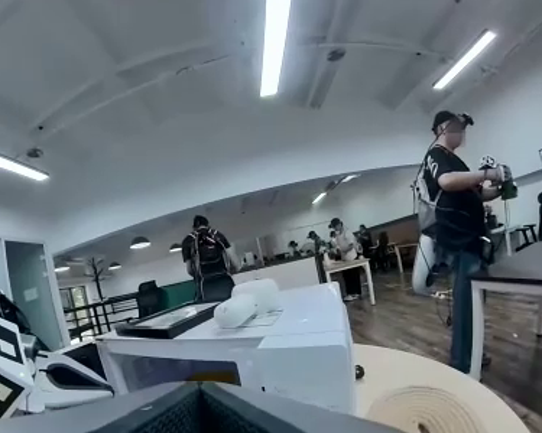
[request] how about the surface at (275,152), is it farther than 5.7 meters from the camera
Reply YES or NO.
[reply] NO.
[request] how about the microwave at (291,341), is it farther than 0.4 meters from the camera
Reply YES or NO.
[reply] NO.
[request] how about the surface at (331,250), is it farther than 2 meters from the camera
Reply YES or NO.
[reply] YES.
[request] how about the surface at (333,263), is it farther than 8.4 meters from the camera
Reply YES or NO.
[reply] NO.
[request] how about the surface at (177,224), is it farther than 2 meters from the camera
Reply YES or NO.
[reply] YES.
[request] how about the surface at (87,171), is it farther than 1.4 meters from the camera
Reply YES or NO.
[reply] YES.
